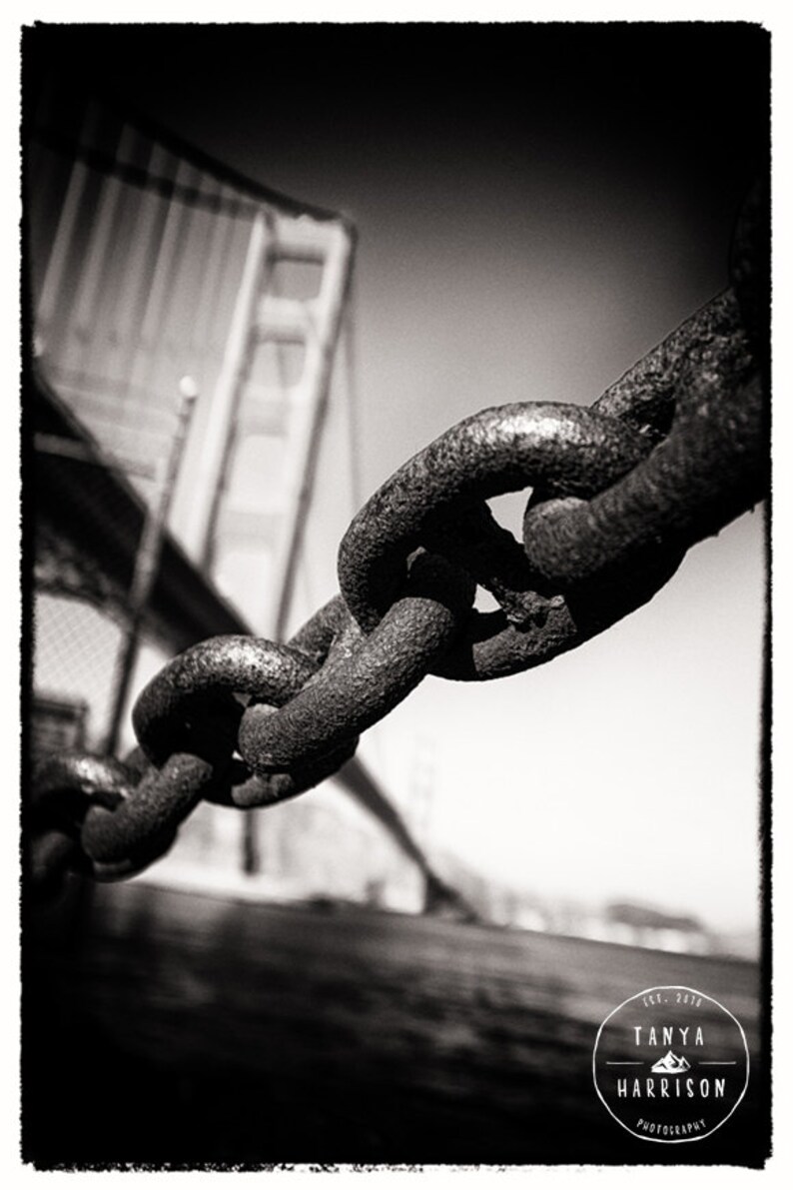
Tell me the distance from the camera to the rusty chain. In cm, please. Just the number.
93.2
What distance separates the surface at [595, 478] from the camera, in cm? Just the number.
84.7
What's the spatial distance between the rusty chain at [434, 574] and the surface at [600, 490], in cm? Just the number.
14.6
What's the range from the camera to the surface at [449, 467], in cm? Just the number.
87.0
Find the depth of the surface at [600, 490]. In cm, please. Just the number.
85.0
